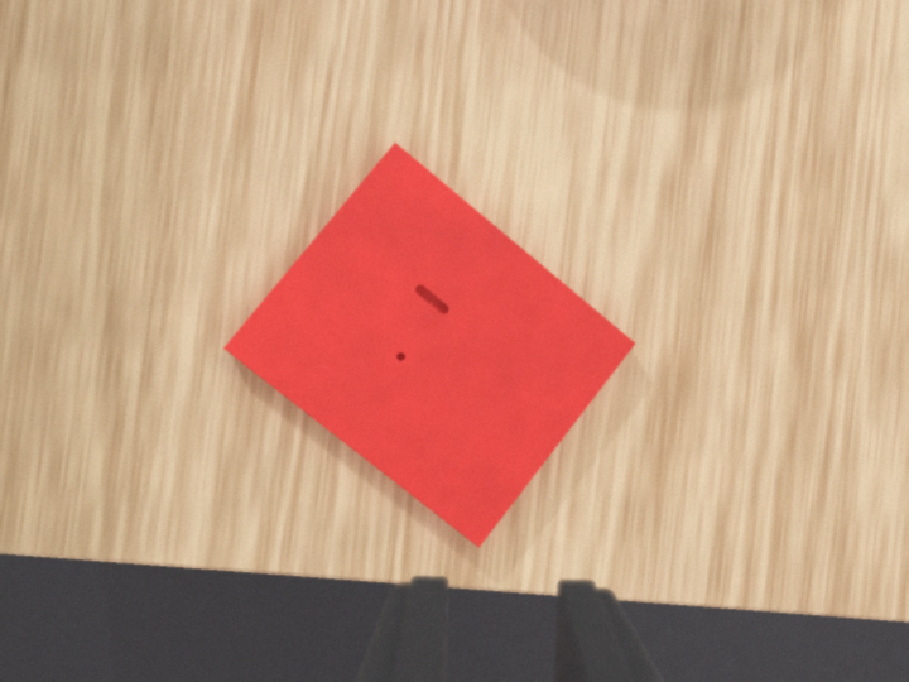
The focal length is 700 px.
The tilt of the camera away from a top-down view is 7°.
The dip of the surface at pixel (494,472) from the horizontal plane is 0°.
